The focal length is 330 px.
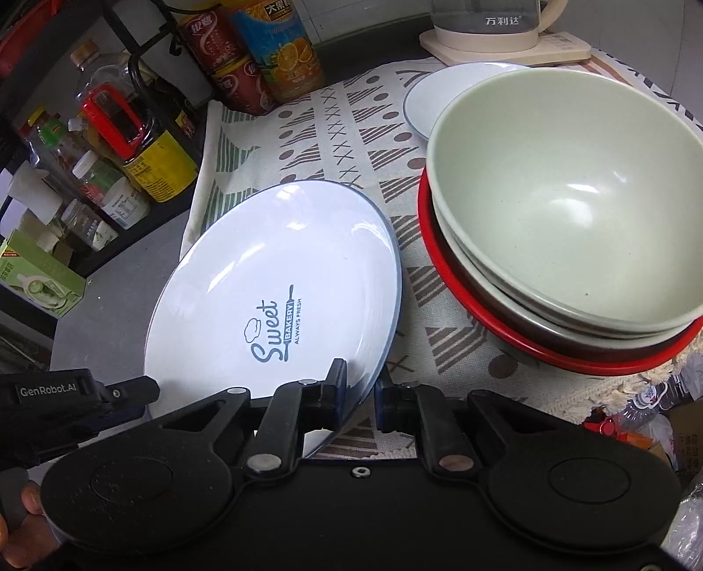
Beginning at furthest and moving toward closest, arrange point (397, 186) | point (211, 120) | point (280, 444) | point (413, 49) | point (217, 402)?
point (413, 49), point (211, 120), point (397, 186), point (217, 402), point (280, 444)

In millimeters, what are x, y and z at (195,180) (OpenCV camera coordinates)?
(-191, -127, 327)

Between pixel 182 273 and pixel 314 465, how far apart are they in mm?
203

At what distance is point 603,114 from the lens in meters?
0.126

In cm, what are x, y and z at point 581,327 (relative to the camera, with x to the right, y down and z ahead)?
(6.8, 1.2, 8.4)

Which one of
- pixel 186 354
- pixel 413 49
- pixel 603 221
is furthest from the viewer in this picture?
pixel 413 49

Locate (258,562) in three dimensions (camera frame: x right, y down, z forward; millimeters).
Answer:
(-15, 39, 33)

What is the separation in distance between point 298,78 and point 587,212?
37.1cm

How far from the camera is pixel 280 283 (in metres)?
0.203

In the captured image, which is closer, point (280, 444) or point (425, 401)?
point (280, 444)

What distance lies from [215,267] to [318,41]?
15.68 inches

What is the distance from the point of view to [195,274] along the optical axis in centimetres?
21.5

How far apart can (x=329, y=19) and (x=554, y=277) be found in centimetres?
46.3

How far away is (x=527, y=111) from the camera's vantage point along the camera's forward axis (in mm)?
144

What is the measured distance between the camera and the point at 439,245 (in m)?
0.128

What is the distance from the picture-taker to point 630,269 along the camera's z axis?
141 mm

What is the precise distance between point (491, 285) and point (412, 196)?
15.8cm

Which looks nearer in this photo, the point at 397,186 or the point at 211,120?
the point at 397,186

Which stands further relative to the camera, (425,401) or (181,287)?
(181,287)

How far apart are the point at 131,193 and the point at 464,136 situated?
1.332 ft

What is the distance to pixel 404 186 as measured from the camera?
0.254 m

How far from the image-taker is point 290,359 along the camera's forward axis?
182 mm

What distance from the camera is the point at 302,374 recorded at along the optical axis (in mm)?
175
